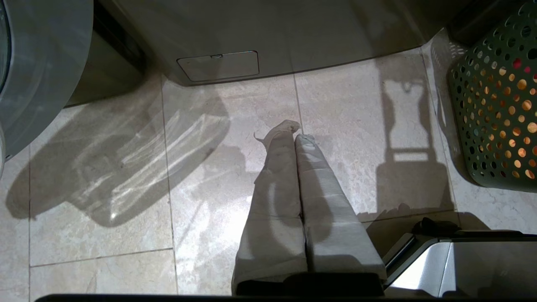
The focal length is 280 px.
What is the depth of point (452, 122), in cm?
63.7
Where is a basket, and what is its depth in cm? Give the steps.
Location: (495, 113)
Opposite edges: (492, 29), (492, 187)
Apparent span = 187 - 29 = 158 px
True span ≈ 30.4 cm
Depth = focal length * true span / apparent span = 280 * 30.4 / 158 = 53.9 cm
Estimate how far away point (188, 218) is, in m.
0.596
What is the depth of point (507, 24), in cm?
47.6
